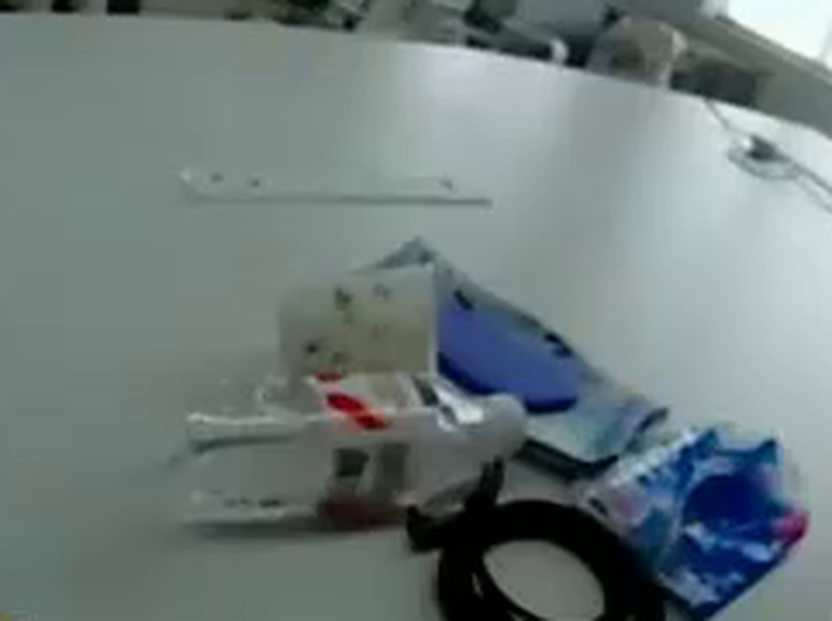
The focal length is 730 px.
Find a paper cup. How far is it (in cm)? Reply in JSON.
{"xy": [367, 322], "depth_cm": 37.9}
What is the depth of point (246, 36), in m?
1.010
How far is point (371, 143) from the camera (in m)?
0.750
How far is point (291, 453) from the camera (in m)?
0.314
